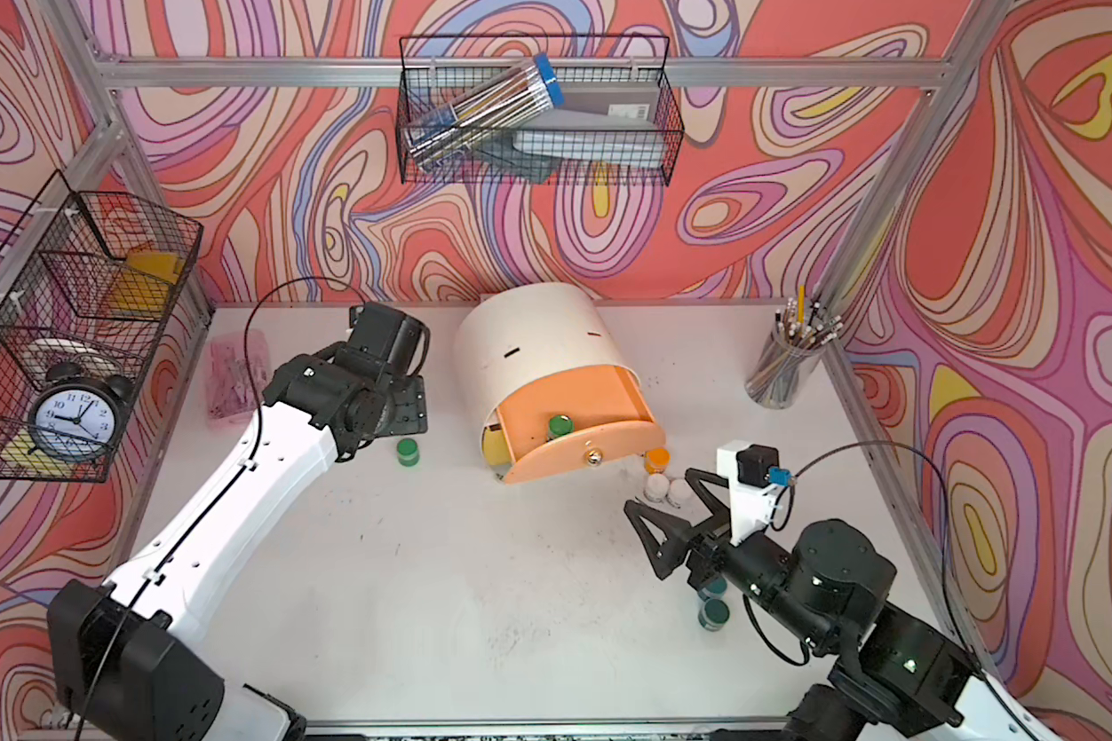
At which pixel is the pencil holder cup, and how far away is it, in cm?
(801, 331), 96.5 cm
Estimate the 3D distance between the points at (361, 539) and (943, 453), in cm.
85.8
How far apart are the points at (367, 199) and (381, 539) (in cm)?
55.4
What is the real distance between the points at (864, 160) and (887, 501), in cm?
53.8
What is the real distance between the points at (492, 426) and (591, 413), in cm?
13.1
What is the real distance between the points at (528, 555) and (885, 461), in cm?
62.3
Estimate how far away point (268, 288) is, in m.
1.231
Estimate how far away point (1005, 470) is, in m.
0.831
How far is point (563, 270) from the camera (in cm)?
121.8
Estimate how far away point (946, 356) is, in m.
0.943
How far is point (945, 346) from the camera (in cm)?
94.5
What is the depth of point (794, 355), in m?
0.986
